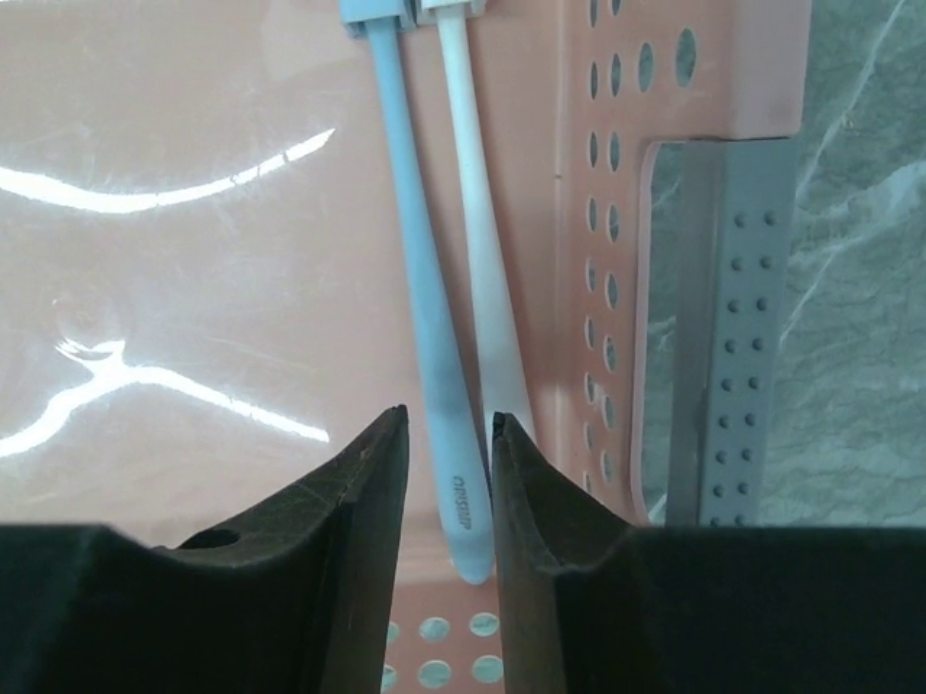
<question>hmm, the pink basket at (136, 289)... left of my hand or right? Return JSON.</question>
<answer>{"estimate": "left"}</answer>
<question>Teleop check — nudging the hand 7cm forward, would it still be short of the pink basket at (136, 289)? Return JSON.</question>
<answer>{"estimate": false}</answer>
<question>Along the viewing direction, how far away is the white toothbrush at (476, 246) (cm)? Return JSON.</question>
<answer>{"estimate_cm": 16.5}</answer>
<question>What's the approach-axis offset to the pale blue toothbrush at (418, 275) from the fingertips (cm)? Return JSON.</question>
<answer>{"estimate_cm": 3.9}</answer>
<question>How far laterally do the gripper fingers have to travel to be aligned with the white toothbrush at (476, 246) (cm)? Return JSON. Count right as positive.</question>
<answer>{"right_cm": 0.7}</answer>
